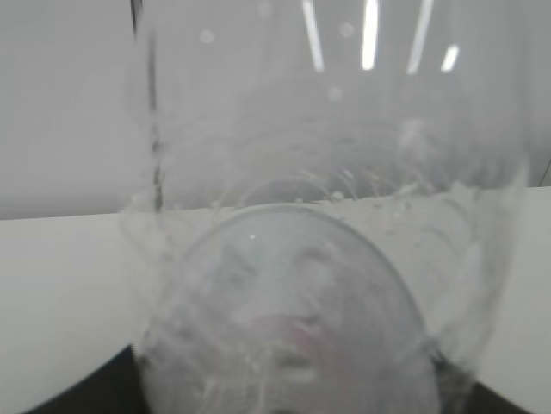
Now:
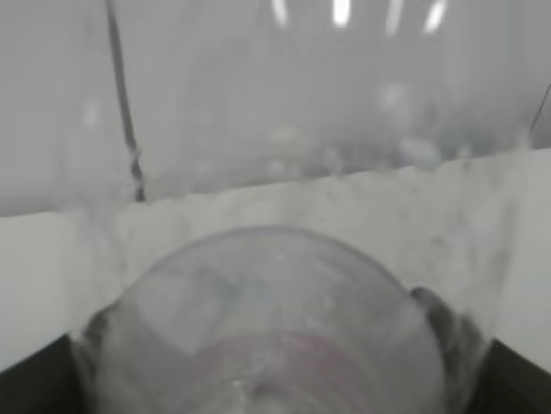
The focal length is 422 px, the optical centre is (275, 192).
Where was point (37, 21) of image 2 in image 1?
[73, 43]
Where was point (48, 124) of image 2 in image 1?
[73, 140]
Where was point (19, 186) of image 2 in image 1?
[38, 198]
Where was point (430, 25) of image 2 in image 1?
[447, 66]
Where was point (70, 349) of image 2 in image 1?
on the gripper
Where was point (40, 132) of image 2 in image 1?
[65, 147]
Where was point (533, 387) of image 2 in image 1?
on the gripper
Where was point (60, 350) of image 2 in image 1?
on the gripper
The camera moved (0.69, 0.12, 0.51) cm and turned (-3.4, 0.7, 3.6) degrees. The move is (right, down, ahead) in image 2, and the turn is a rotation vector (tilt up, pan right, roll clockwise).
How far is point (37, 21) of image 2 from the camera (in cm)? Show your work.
In image 1: (73, 43)
Lens distortion: small
Corrected for the turn = (73, 43) rotated by (3.4, -0.7, -3.6) degrees = (52, 27)
Disparity in x = 52 − 37 = 15 px
Pixels from centre = 52 − 275 = -223 px
Depth = (focal length × move right − pixels from centre × move ahead) / disparity = (422 × 0.69 − (-223) × 0.51) / 15 = (291.18 − (-113.73)) / 15 = 404.91 / 15 = 27.0 cm
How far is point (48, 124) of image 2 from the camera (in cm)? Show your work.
In image 1: (73, 140)
Lens distortion: small
Corrected for the turn = (73, 140) rotated by (3.4, -0.7, -3.6) degrees = (61, 127)
Disparity in x = 61 − 48 = 13 px
Pixels from centre = 61 − 275 = -214 px
Depth = (focal length × move right − pixels from centre × move ahead) / disparity = (422 × 0.69 − (-214) × 0.51) / 13 = (291.18 − (-109.14)) / 13 = 400.32 / 13 = 30.8 cm
